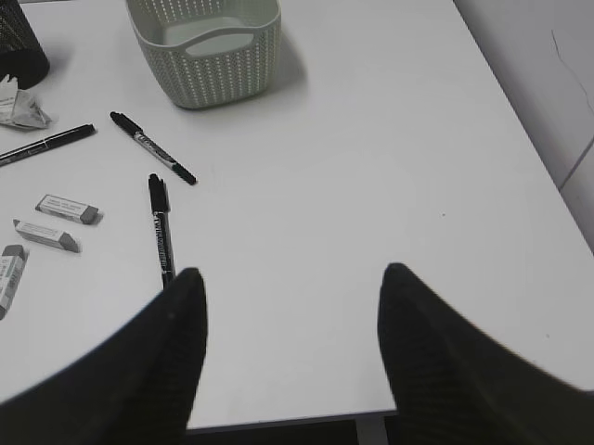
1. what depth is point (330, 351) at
Approximately 13.6 inches
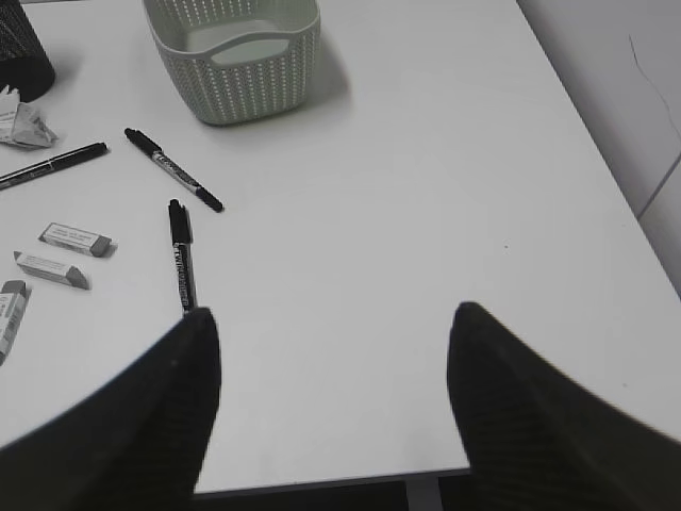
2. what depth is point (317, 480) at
Approximately 12.6 inches
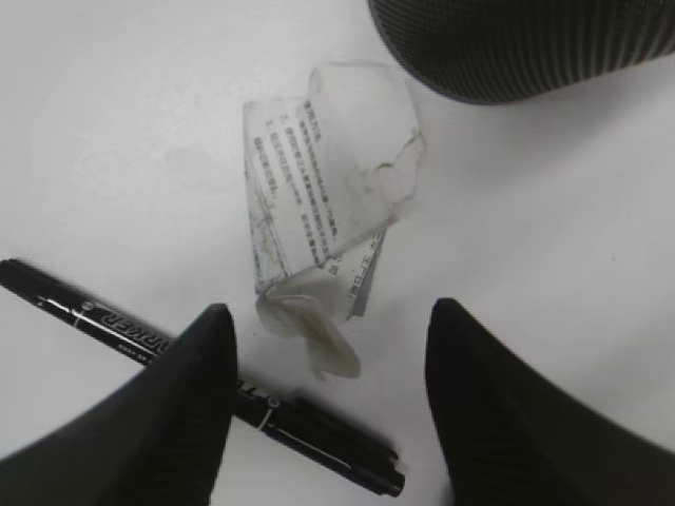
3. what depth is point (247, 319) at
Approximately 6.4 inches
